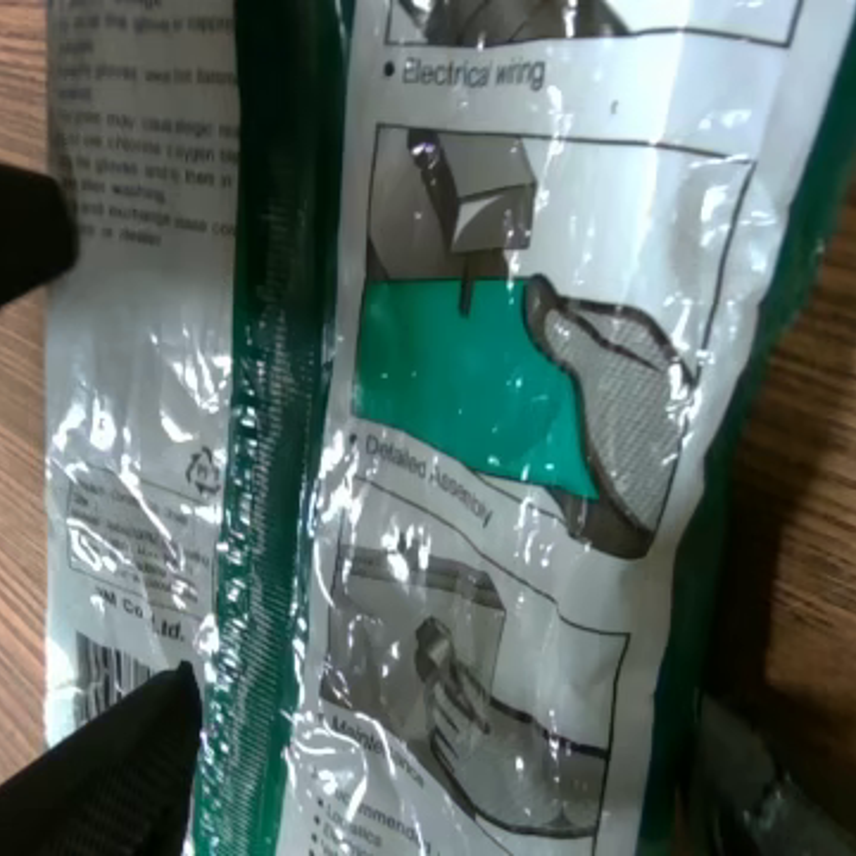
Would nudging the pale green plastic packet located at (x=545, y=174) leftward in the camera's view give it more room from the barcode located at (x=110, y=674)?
no
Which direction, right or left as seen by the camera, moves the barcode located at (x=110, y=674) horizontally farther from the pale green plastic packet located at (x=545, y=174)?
left
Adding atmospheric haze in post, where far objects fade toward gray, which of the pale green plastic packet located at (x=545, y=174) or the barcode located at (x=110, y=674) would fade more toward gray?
the barcode
